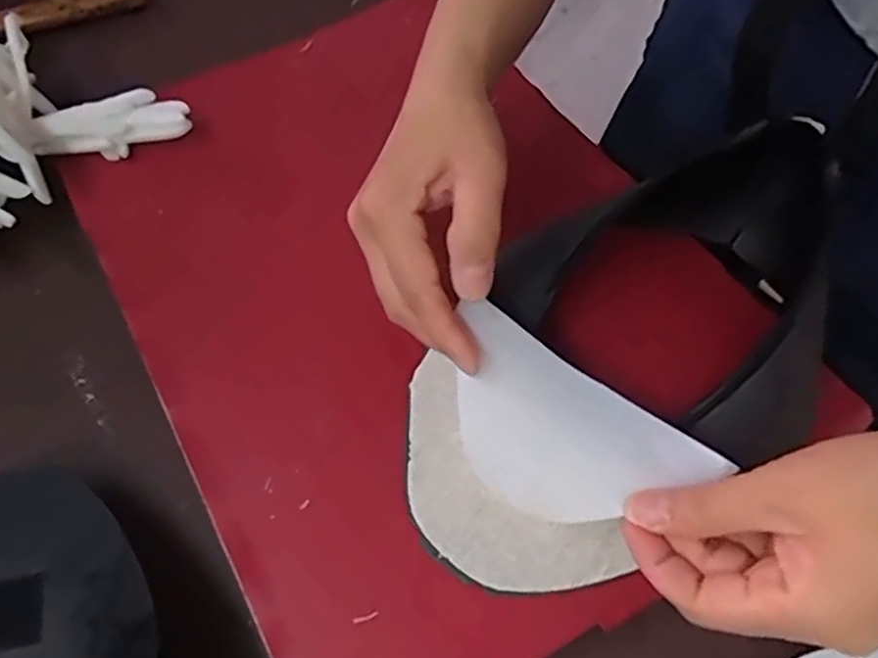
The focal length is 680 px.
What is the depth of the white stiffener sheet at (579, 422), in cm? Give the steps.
Edge pixels: (459, 304), (724, 478)
True span ≈ 13.3 cm
Span in pixels = √((724 - 459)² + (478 - 304)²) = 317 px
Distance from the camera = focal length · true span / span in pixels = 680 · 13.3 / 317 = 28.5 cm
